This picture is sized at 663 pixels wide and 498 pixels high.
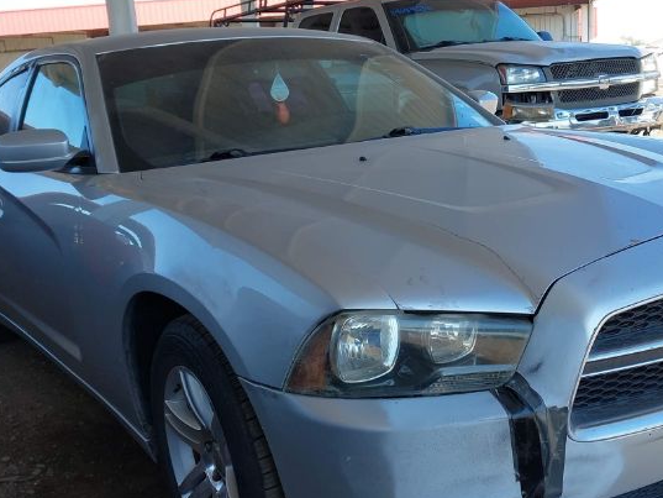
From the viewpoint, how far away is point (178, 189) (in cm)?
257

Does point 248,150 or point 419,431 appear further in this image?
point 248,150

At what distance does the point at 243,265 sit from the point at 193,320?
11.1 inches

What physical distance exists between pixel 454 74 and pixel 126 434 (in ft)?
17.5

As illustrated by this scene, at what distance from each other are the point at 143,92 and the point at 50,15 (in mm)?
32332

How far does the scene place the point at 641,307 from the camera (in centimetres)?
182

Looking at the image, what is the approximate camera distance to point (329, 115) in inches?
129

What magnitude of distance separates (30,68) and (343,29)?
546 cm

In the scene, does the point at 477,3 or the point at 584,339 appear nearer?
the point at 584,339

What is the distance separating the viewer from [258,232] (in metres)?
2.11

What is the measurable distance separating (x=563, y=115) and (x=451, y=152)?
494cm

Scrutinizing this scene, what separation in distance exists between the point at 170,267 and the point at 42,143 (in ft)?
3.04

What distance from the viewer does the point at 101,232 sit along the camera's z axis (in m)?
2.65

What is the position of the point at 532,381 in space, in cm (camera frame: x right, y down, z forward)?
(43, 28, 173)

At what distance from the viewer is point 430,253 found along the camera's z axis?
1902 mm

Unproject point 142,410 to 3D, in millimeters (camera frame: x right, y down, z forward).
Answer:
(-601, 517, 2655)

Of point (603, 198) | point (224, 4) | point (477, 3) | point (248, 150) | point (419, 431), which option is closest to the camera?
point (419, 431)

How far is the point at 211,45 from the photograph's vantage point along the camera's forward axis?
3413mm

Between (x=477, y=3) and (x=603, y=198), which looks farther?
(x=477, y=3)

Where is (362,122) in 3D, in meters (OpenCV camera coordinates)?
(0.13, -0.50, 3.31)

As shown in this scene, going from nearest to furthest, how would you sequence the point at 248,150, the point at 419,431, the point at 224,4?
1. the point at 419,431
2. the point at 248,150
3. the point at 224,4

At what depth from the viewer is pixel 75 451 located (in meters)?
3.38

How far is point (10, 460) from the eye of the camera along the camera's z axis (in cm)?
336
